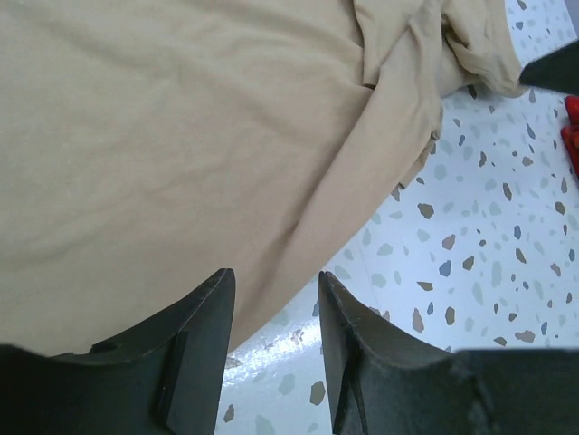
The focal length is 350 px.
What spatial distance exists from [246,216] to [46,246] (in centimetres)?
11.9

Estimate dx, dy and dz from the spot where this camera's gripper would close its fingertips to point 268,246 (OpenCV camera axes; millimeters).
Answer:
(-11, -6, 103)

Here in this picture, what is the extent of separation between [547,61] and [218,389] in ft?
0.864

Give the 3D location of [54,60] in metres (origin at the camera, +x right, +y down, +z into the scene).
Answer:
(-0.148, -0.098, 0.215)

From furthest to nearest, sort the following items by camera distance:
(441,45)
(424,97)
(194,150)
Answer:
(441,45) > (424,97) > (194,150)

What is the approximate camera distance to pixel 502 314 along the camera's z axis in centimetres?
34.7

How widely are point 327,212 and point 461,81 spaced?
217mm

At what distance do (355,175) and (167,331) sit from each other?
0.225m

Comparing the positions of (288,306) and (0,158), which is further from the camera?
(288,306)

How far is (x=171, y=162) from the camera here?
23.3 centimetres

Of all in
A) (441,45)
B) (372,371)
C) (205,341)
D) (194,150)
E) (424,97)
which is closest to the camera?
(372,371)

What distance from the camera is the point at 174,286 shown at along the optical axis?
220 millimetres

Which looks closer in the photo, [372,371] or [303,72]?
[372,371]

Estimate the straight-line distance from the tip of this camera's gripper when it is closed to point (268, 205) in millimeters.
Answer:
115

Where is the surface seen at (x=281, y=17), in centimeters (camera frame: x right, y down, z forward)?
(-1.1, -17.1, 29.6)

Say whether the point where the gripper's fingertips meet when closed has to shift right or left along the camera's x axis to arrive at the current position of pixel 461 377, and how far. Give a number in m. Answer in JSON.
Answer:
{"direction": "right", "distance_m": 0.026}

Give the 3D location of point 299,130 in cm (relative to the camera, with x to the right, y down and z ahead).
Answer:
(0.4, -7.2, 28.0)

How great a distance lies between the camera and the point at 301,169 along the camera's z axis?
10.78 inches

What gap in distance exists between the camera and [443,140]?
0.357 metres

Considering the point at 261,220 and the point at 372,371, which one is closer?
the point at 372,371

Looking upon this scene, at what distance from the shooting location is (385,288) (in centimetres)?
29.1

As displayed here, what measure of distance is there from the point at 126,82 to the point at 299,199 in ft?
0.468

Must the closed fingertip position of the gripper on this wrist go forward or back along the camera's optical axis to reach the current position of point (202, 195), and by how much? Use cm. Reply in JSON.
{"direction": "forward", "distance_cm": 9.0}

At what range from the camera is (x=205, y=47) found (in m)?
0.259

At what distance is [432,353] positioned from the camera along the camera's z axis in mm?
68

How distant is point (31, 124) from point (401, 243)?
278mm

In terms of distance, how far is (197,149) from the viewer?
242mm
